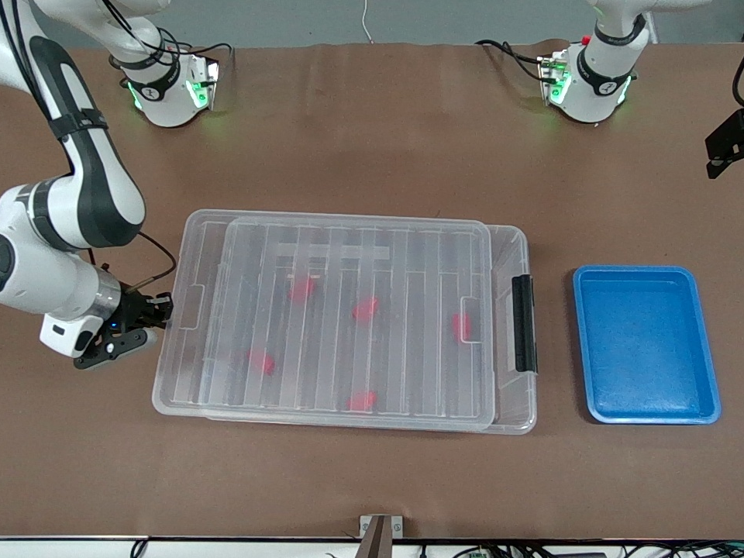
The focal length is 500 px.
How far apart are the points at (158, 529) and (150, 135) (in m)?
0.934
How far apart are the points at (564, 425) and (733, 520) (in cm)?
34.7
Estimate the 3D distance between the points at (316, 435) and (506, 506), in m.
0.400
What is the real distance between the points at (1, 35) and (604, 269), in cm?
111.5
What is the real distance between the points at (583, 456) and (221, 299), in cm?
77.8
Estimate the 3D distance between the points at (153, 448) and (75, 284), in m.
0.498
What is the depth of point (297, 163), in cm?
125.8
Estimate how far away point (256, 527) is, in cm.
97.4
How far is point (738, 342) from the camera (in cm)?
107.7
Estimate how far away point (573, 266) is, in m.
1.148
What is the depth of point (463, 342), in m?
0.906
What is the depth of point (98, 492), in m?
0.998
